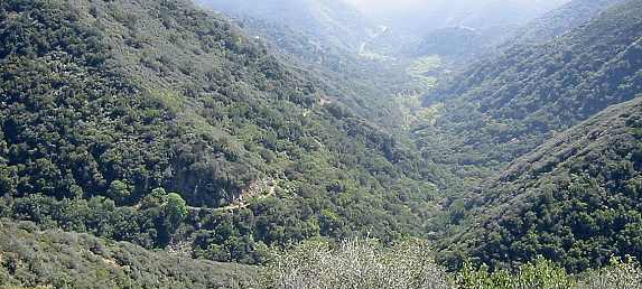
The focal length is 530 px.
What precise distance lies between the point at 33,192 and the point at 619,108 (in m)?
70.2

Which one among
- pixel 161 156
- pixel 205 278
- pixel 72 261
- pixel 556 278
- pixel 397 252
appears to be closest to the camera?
pixel 556 278

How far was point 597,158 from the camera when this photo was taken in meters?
53.7

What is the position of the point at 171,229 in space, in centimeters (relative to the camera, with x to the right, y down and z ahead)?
(-1504, 858, 5382)

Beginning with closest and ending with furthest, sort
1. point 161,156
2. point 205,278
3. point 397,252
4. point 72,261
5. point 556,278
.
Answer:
point 556,278 → point 397,252 → point 72,261 → point 205,278 → point 161,156

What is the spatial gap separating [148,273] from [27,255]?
10.7 meters

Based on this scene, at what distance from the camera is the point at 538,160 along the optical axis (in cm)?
6819

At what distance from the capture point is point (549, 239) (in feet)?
156

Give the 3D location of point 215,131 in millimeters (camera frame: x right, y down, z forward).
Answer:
(-12712, -1516, 64760)

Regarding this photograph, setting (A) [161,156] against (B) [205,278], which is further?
(A) [161,156]

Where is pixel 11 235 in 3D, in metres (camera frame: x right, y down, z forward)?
(-20.61, 6.12, 35.86)

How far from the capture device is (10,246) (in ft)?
112

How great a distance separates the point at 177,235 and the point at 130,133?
13199mm

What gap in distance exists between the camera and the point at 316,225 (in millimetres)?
61248

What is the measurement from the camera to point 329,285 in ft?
45.7

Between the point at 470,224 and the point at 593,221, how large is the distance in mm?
17873

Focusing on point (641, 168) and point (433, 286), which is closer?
point (433, 286)

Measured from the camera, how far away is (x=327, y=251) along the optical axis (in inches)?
711

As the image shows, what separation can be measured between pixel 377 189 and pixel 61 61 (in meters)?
45.0

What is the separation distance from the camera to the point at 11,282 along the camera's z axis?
1160 inches

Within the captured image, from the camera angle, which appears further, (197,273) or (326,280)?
(197,273)

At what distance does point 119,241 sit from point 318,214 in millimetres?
22898

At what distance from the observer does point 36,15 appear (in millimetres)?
65090
